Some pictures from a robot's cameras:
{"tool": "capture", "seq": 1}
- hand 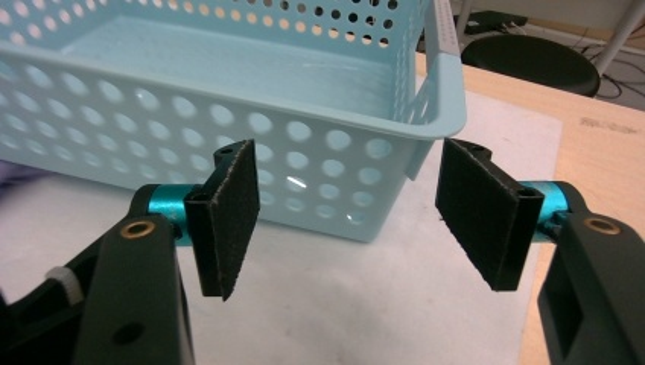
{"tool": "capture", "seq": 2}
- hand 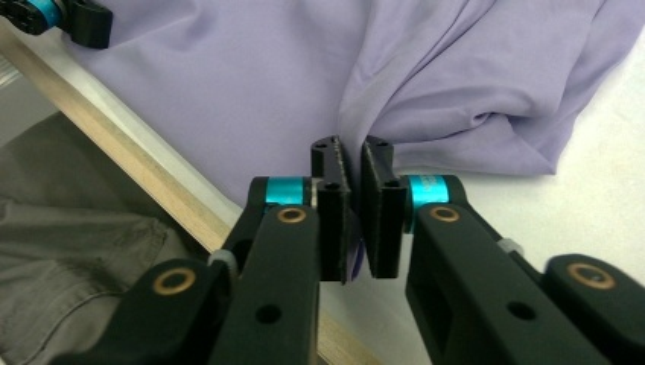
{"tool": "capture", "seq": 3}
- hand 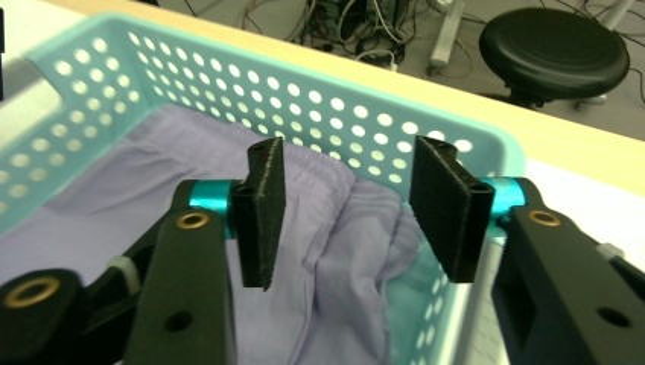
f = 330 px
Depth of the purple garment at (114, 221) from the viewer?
About 20.9 cm
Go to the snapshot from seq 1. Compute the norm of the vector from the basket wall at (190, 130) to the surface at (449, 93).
About 10.6 cm
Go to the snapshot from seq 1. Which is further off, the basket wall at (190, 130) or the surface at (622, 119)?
The surface at (622, 119)
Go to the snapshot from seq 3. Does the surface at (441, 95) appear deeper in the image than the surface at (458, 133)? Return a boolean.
True
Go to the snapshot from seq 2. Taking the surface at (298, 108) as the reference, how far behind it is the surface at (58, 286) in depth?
About 8.9 cm
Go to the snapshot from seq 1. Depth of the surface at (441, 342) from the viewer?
About 14.0 cm
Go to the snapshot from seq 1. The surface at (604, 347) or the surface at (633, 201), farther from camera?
The surface at (633, 201)
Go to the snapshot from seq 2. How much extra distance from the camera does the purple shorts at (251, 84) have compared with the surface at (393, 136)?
About 2.0 cm
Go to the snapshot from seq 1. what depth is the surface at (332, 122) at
About 10.8 cm
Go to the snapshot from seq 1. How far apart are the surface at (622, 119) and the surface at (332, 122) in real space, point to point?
About 31.9 cm
